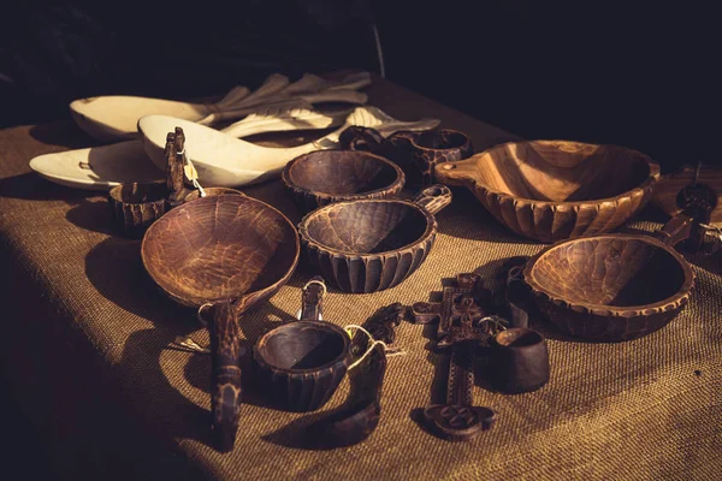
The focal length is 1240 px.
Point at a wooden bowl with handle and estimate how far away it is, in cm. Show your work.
Pixel: (223, 278)
Opposite edges: (220, 196), (225, 449)
Apparent size = √((225 - 220)² + (449 - 196)²) = 253 px
True size ≈ 21.6 cm
Distance = focal length · true size / apparent size = 1240 · 21.6 / 253 = 105.9 cm
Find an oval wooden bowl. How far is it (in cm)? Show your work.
Pixel: (556, 186)
Opposite edges: (438, 179), (650, 189)
Apparent size = √((650 - 438)² + (189 - 179)²) = 212 px
True size ≈ 19.5 cm
Distance = focal length · true size / apparent size = 1240 · 19.5 / 212 = 114.1 cm
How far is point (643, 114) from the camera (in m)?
1.353
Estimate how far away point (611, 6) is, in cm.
135.3
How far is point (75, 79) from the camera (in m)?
1.515
